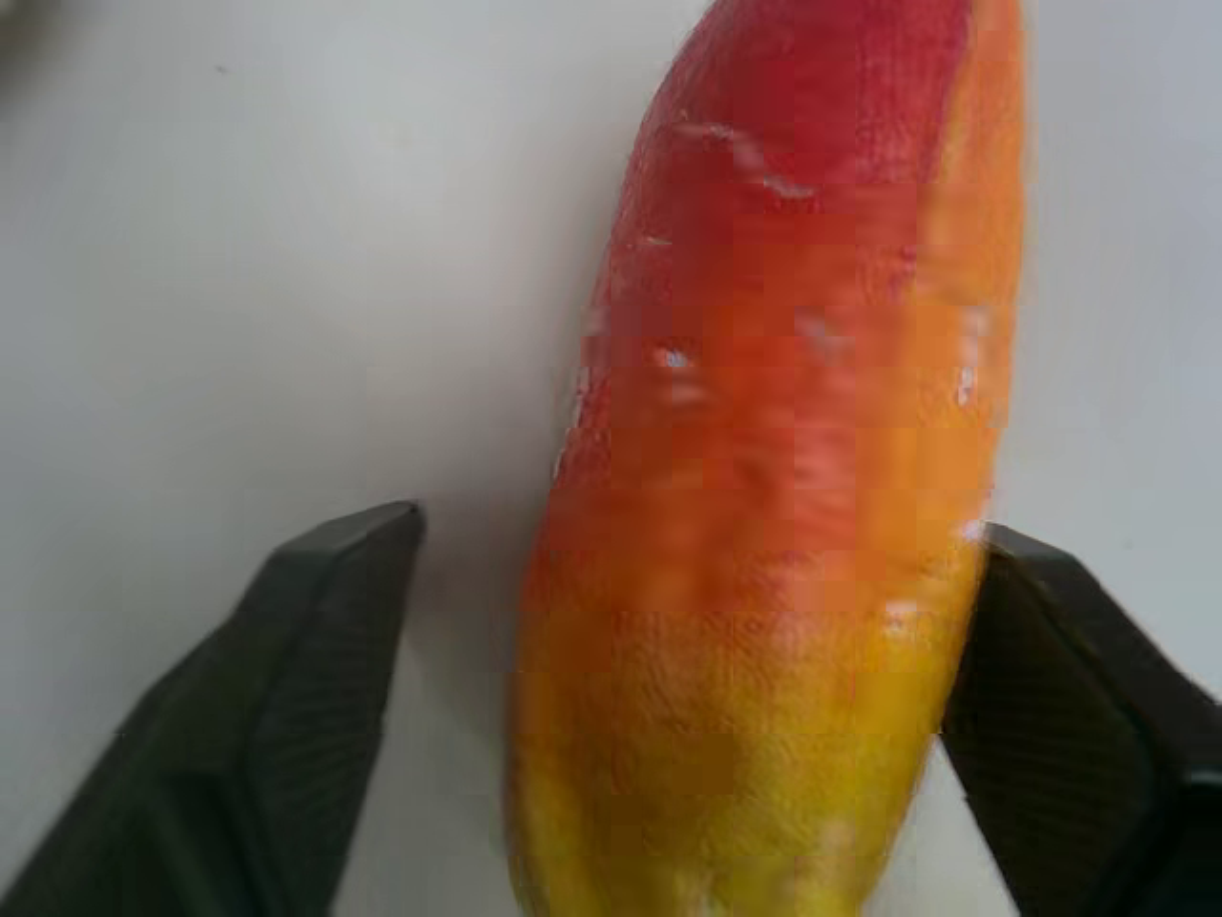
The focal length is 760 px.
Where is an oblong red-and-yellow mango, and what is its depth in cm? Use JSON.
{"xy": [764, 499], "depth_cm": 6.1}
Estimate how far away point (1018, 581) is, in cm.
7.4
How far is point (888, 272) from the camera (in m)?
0.062
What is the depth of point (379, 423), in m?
0.105
